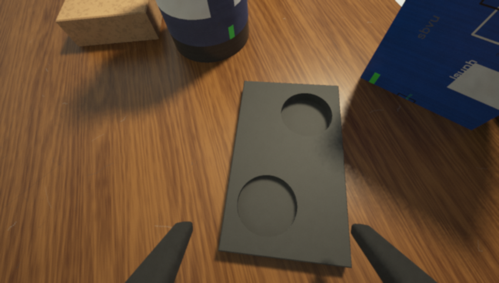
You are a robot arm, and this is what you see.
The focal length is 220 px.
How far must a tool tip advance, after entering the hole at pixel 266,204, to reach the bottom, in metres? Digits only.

0.003

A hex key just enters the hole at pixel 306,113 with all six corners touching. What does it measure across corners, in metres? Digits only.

0.031

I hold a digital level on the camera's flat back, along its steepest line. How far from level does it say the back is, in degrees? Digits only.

25

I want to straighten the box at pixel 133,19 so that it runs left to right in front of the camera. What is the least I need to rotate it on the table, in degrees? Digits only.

4

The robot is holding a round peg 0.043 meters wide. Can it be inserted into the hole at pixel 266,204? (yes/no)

No

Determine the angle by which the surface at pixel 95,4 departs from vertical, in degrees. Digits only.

90

